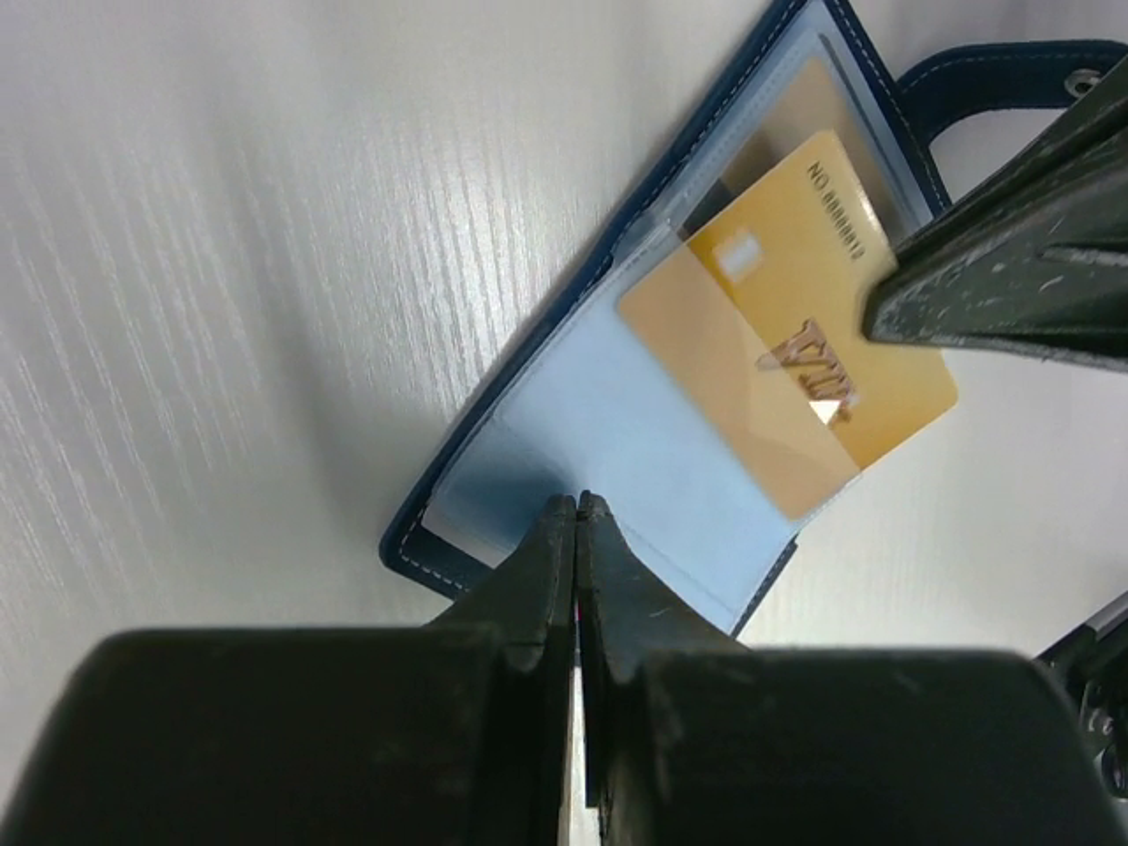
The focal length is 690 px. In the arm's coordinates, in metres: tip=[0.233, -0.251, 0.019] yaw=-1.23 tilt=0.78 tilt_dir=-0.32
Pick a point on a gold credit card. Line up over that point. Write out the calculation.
Gold credit card: pixel (808, 400)
Where the gripper would land: (559, 501)
Error right in the image ≈ 0.057 m
Error up in the image ≈ 0.020 m
Image right, in the arm's axes = (cos(yaw), sin(yaw)) = (cos(-1.23), sin(-1.23)) = (0.334, -0.942)
Image up, in the arm's axes = (-sin(yaw), cos(yaw)) = (0.942, 0.334)
Move = error right × image right + error up × image up = 0.057 × (0.334, -0.942) + 0.020 × (0.942, 0.334) = (0.038, -0.047) m
New position = tip + move = (0.233, -0.251) + (0.038, -0.047) = (0.271, -0.298) m
Distance to move = √(0.038² + (-0.047)²) = 0.060 m
Lined up before moving (within 0.02 m)? 0.060 ≥ 0.02, so no
